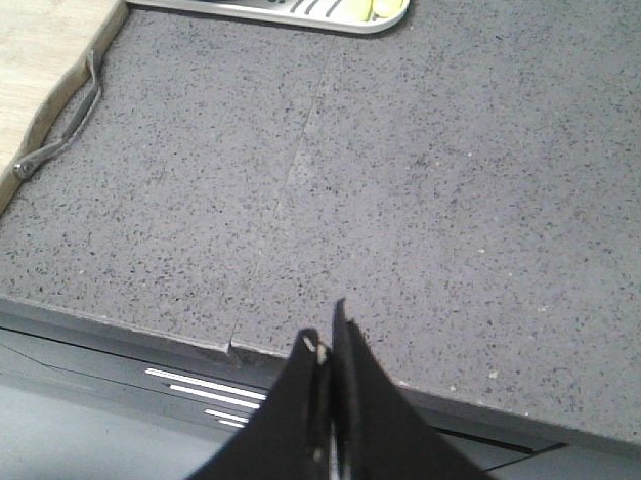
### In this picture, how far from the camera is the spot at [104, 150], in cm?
About 34.9 cm from the camera.

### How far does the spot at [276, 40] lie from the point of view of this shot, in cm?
I'd say 39.0 cm.

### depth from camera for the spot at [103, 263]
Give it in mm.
About 308 mm.

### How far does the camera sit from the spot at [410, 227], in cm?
30.7 cm.

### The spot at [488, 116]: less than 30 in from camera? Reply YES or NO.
YES.

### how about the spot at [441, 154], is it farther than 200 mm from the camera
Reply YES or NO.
YES.

